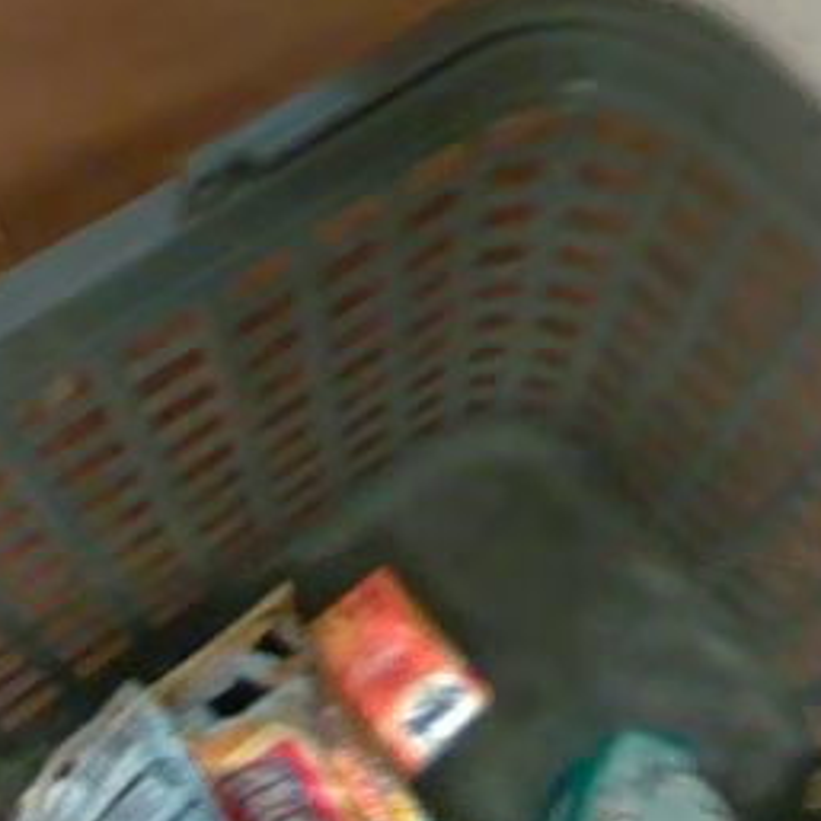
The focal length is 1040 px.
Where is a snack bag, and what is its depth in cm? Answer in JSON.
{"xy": [397, 672], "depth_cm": 44.3}
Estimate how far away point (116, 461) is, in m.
0.356
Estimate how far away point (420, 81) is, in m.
0.321
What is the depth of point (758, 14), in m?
0.597
